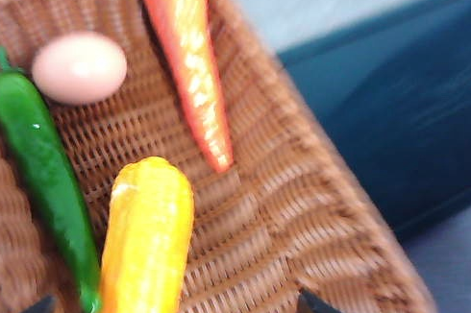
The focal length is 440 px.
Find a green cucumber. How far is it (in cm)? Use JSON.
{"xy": [46, 171], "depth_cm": 25.7}
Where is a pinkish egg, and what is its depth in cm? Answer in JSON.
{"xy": [79, 67], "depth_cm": 26.8}
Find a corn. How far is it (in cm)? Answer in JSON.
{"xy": [142, 283], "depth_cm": 22.3}
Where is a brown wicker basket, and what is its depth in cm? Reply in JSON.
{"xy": [326, 220], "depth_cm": 25.3}
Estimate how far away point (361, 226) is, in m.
0.237
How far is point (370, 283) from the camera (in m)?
0.240
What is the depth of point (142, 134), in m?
0.300
